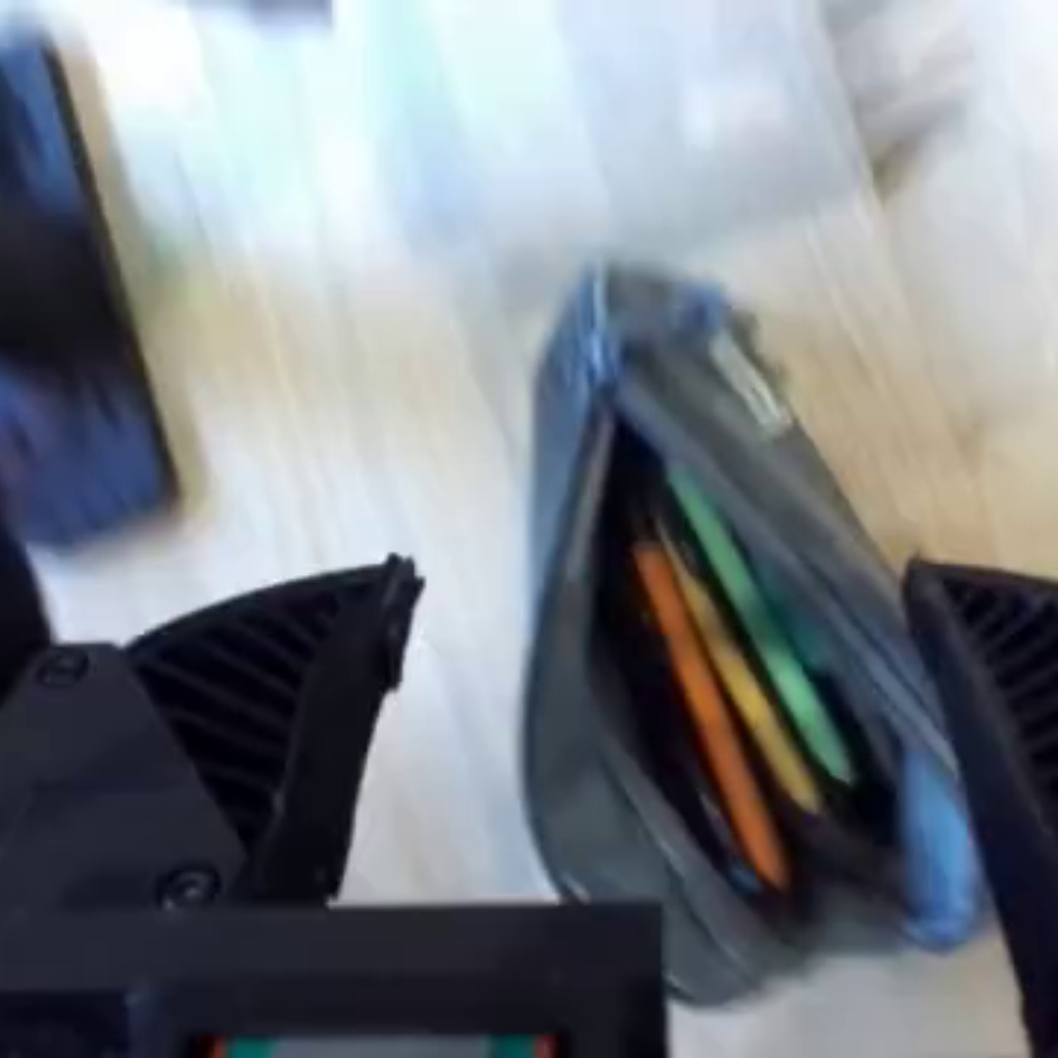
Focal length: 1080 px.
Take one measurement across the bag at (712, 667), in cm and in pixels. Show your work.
Physical size ≈ 23.3 cm
Opposite edges: (615, 269), (786, 972)
Size in pixels = √((786 − 615)² + (972 − 269)²) = 723 px
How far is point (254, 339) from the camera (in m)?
0.422
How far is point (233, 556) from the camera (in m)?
0.419
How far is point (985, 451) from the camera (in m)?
0.371
